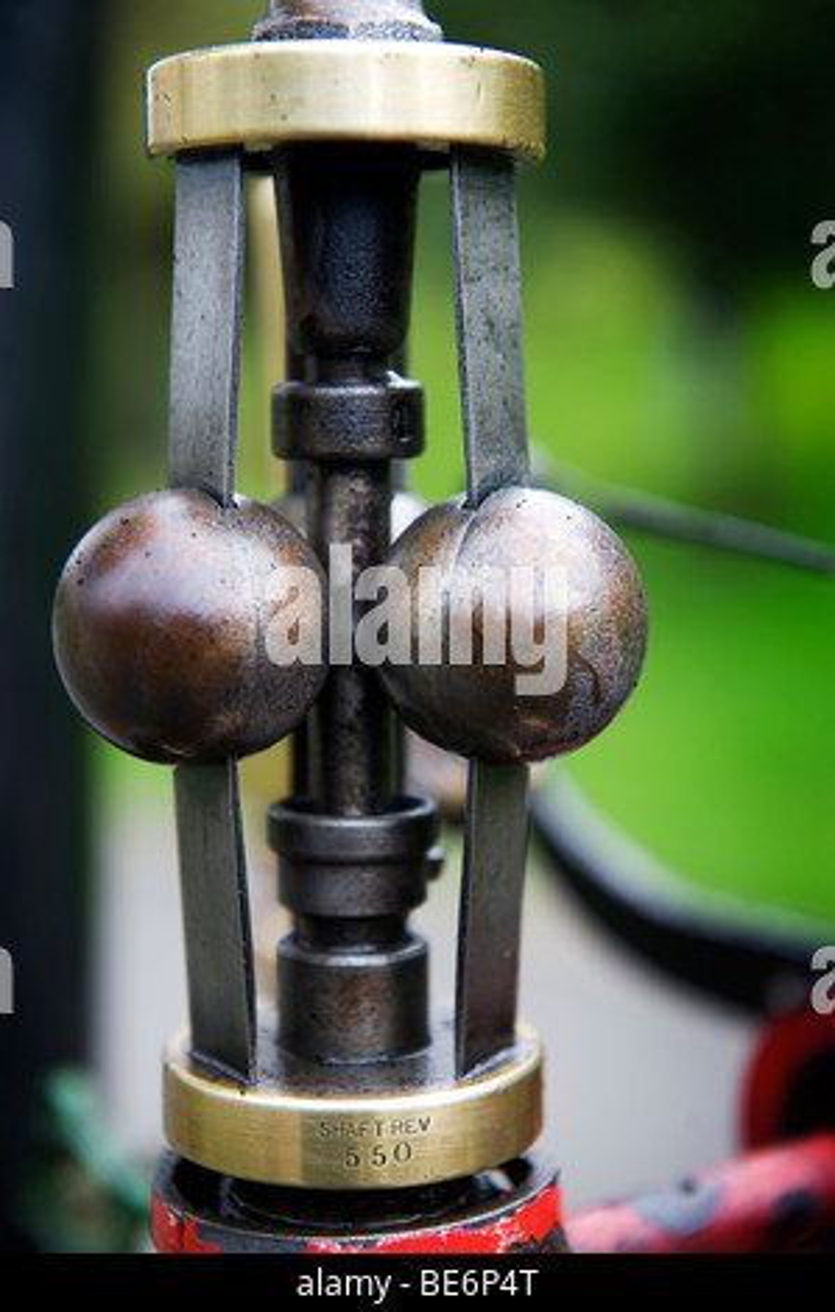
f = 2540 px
How long is the brass base ring at [353, 1126] physically in centimetres?
7.0 cm
How long is the dark metal shaft at [347, 534] physically in centimetres?
20.5 cm
How long is the brass top ring at [344, 96] physically in centimetres?
7.2 cm
How long is the metal linkage at [210, 470] physically in centimetres?
17.3 cm
